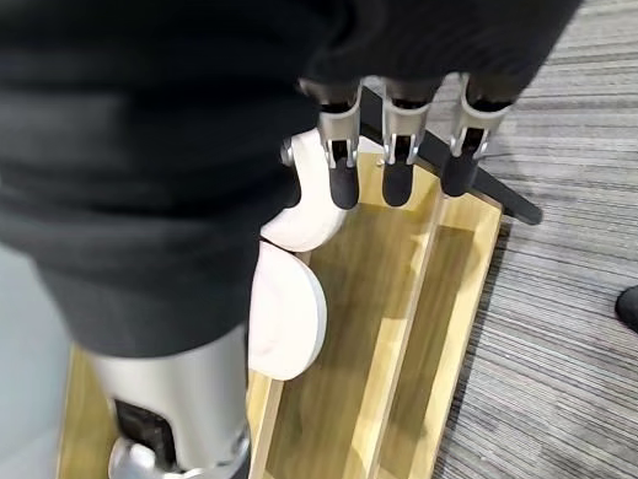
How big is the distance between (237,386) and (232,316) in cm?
1.4

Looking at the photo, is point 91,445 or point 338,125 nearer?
point 338,125

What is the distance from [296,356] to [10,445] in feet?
1.062

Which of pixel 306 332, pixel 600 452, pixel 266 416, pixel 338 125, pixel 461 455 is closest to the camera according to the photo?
pixel 338 125

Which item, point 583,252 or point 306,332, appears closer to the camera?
point 306,332

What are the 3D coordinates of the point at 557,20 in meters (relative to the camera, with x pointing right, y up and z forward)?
(0.039, 0.036, 0.067)

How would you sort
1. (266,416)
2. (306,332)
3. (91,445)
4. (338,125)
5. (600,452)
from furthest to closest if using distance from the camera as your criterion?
(600,452) > (91,445) > (266,416) > (306,332) > (338,125)

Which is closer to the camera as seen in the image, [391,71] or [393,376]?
[391,71]

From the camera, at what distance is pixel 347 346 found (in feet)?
1.511

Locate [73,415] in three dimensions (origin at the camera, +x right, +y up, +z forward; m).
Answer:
(-0.245, -0.176, 0.372)

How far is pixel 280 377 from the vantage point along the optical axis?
0.906 feet

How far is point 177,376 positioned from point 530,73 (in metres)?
0.088

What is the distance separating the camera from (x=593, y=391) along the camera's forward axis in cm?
52.5

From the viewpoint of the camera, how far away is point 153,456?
2.36 inches

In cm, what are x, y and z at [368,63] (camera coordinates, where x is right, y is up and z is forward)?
(0.8, 2.9, 6.9)

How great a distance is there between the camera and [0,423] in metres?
0.352

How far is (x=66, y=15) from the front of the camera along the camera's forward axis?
3.8cm

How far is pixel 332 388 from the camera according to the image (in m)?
0.468

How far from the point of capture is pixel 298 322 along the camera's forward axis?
268 mm

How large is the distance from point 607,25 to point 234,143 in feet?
2.439

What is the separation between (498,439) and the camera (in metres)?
0.596

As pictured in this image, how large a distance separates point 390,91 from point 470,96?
2.8 centimetres

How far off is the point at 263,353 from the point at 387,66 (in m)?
0.259
